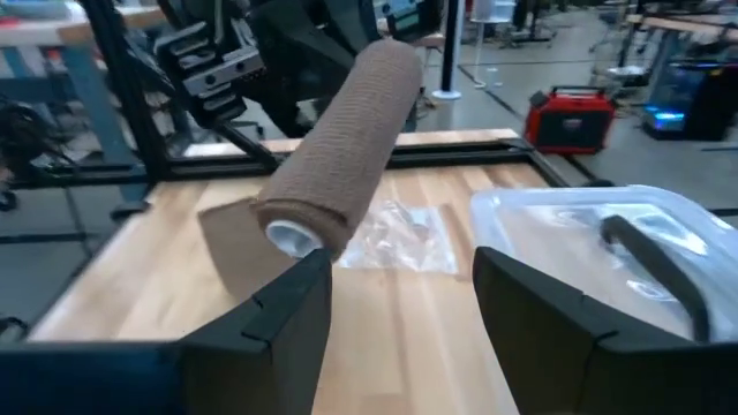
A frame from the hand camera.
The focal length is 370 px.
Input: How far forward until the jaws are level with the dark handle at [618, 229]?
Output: 5.6 in.
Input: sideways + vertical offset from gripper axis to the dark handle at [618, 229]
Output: Right 6.5 in, down 2.0 in.
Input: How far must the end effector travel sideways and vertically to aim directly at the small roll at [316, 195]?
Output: Left 1.1 in, up 0.6 in.
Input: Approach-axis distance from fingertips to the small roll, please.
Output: 0.8 in.
